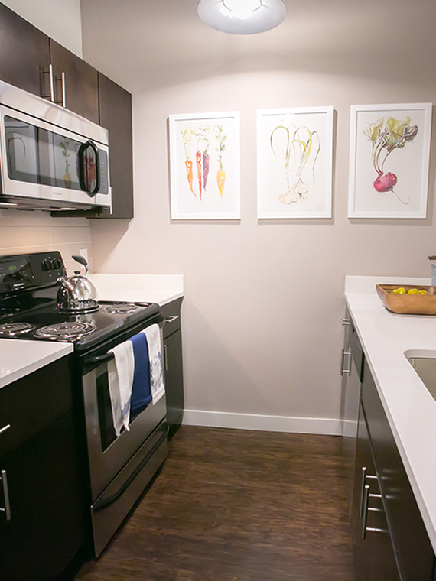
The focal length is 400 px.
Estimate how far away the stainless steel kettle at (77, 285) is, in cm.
187.4
